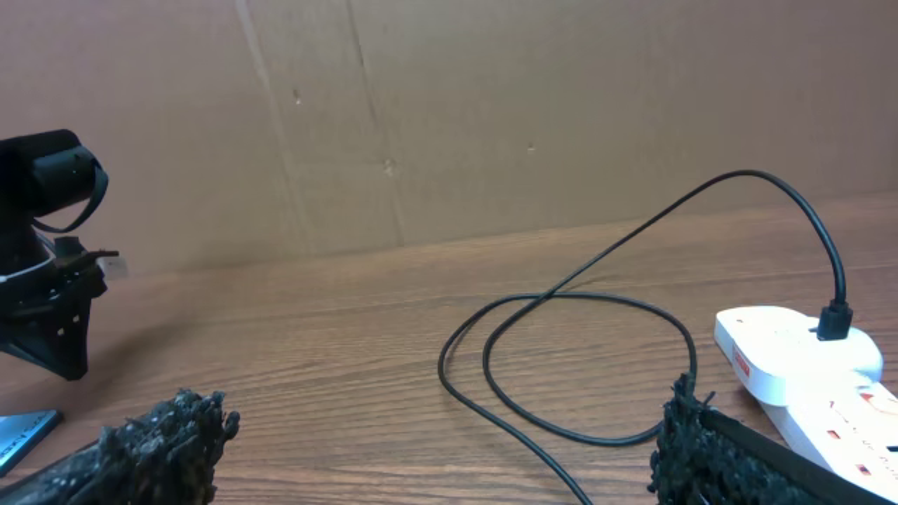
> Laying a cloth over one half of the frame, right or left, which half leaves the plug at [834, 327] covered?
Right
> If someone wants to set a spoon beside the white adapter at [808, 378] on the same side as the gripper, which side, left or right, in the camera's view should they use?
Left
> Suppose the image is cut down the middle and the two halves trade places. Would the white adapter then sit in the left-hand half?
Yes
> Which half of the photo could you skip when looking for the plug, right or left?
Left
